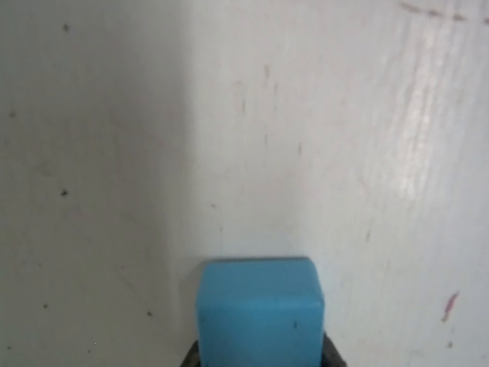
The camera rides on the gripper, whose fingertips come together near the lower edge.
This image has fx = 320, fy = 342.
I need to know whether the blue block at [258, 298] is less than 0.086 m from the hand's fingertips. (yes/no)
Yes.
